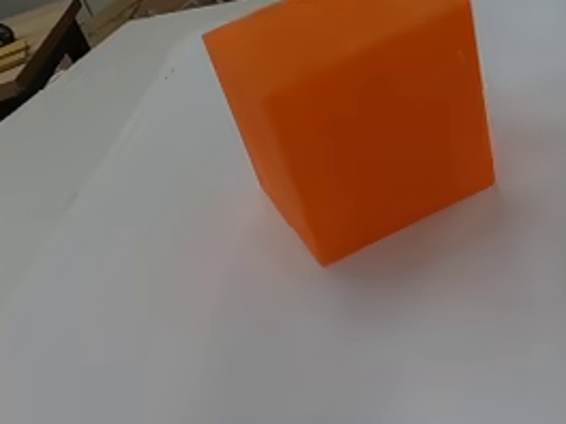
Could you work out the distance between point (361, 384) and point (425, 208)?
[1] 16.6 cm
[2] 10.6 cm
[2]
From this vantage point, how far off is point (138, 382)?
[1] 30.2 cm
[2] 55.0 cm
[1]
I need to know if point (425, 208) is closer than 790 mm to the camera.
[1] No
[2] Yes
[2]
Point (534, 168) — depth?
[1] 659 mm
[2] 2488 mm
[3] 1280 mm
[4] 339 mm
[4]
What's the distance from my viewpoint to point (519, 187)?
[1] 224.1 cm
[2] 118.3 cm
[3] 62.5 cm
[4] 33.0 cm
[4]
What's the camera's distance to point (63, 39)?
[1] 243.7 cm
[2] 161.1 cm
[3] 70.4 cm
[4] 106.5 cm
[2]
